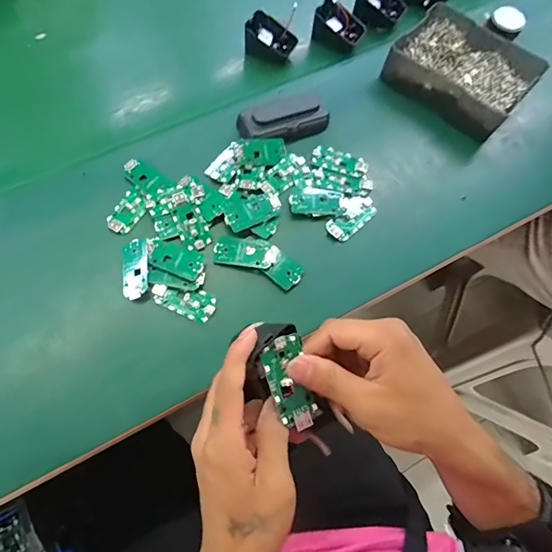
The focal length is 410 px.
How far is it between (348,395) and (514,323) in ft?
3.083

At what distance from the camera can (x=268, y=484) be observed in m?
0.258

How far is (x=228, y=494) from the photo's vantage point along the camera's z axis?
0.244 m

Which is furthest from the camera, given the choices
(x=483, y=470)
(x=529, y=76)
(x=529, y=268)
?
(x=529, y=268)

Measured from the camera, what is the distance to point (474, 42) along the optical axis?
1.879 feet

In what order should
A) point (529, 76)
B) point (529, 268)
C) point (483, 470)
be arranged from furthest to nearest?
point (529, 268) > point (529, 76) > point (483, 470)

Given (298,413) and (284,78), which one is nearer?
(298,413)

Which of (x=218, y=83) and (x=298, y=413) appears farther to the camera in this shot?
(x=218, y=83)

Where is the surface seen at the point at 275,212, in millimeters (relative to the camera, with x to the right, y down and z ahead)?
(-5, -69, 457)

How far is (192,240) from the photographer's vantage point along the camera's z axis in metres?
0.432

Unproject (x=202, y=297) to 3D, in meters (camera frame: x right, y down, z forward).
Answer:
(-0.078, 0.022, 0.410)

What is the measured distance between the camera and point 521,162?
56.1 centimetres

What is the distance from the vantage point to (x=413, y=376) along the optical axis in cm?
26.9

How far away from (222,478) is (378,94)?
497mm

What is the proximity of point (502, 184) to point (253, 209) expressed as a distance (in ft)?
1.025

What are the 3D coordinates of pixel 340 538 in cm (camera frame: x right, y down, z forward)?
(6.5, 28.1, 44.2)

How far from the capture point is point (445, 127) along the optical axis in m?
0.546

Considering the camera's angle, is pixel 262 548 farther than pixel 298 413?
No

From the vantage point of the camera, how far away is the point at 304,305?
467mm

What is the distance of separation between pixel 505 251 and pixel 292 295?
452 mm

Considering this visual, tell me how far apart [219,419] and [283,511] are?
70mm

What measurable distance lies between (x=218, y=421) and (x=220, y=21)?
91.1 cm

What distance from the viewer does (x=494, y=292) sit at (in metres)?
1.089
